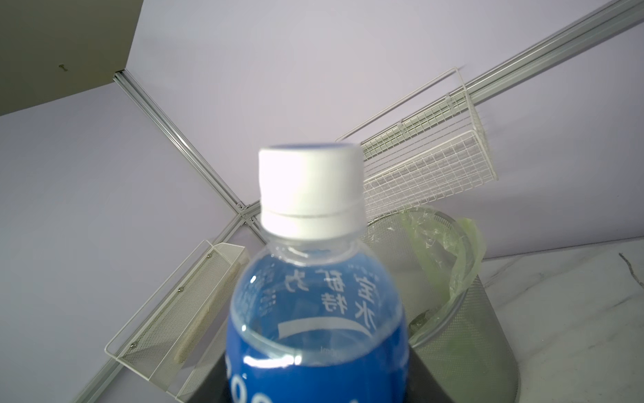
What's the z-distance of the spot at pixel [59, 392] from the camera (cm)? 46.0 cm
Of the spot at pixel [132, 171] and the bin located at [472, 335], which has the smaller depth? the bin located at [472, 335]
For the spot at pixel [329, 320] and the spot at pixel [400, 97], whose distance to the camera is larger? the spot at pixel [400, 97]
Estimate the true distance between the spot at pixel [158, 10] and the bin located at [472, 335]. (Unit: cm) 83.9 cm
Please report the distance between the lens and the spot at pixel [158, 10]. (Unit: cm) 51.8 cm
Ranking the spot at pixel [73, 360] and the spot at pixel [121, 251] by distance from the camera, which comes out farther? the spot at pixel [121, 251]
